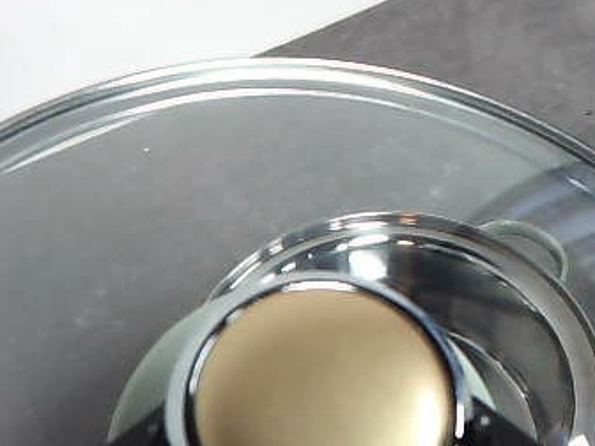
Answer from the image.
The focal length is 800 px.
Do you think the lid at x=7, y=280 or the surface at x=505, y=384 is closer to the camera?
surface at x=505, y=384
How far off is the surface at x=280, y=298 from whoever took this picture, in centimeters? Round it. Digits only.
12
what is distance of the surface at x=254, y=351 to the camera
Give it in centimeters. Round it. Digits only.
11
What's the distance to the surface at x=574, y=393 from the camera position, in centimeters? Round it. Digits only.
45
Report the point-to-point distance between the lid at x=7, y=280 and the surface at x=128, y=174. Give it in centimeters. Round it. Digits only.
15
